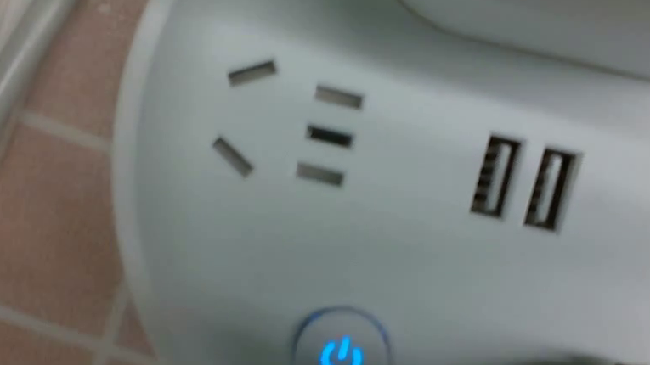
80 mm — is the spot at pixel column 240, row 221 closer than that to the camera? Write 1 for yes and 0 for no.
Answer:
0
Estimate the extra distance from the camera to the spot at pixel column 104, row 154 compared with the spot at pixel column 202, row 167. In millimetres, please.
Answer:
26 mm
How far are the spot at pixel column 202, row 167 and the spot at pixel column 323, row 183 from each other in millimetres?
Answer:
21 mm
